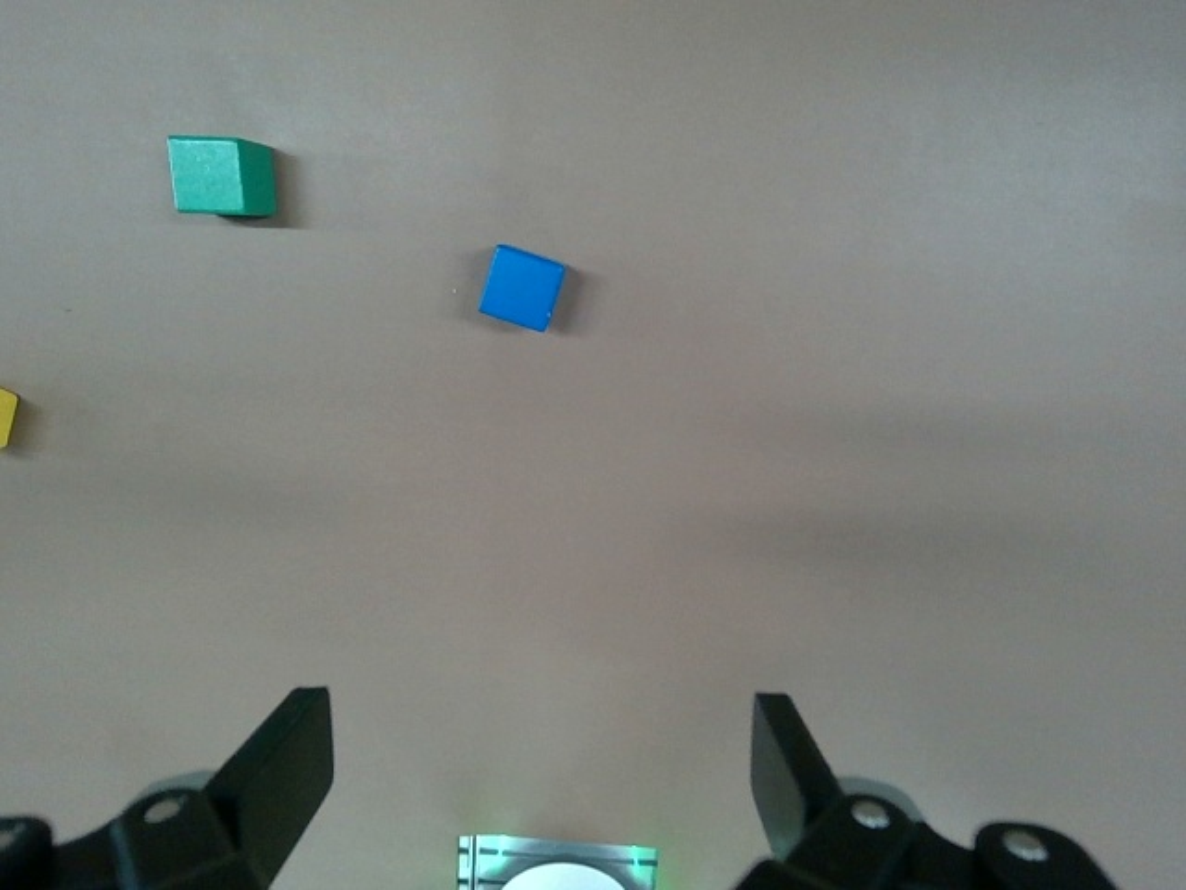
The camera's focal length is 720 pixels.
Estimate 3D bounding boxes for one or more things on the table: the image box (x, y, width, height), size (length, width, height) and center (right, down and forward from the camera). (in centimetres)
1. green block: [169, 135, 107, 82]; [5.5, 5.0, 5.2]; [-25.7, -18.9, 50.9] cm

